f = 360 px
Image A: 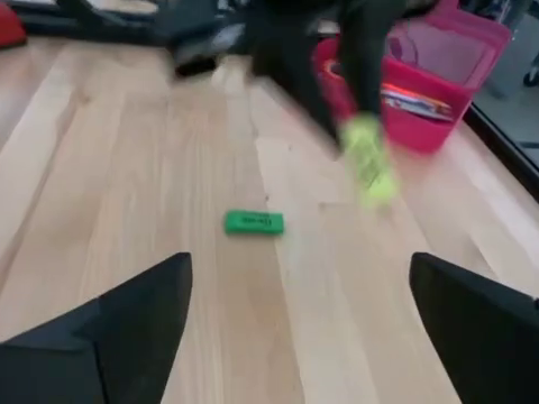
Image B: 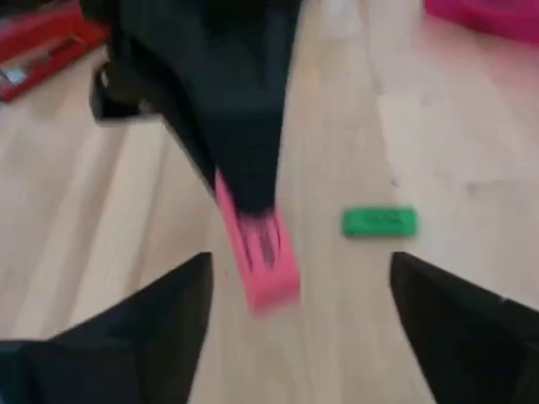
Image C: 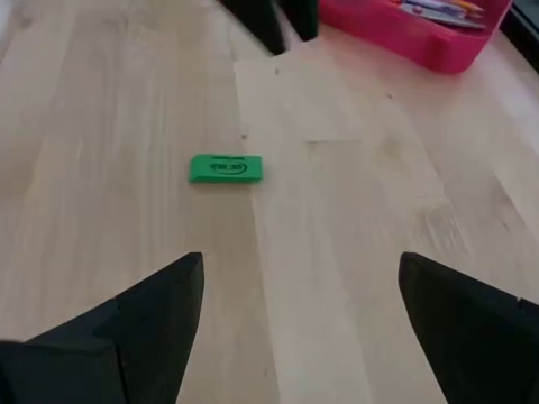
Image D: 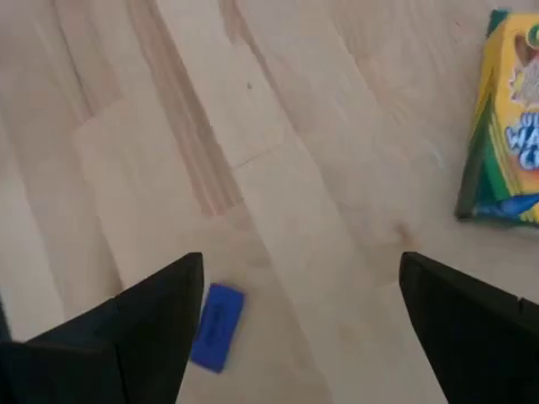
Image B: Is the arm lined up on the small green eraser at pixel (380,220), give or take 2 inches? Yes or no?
no
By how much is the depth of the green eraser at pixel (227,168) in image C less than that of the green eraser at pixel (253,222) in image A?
2 inches
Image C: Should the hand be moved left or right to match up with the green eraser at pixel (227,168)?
left
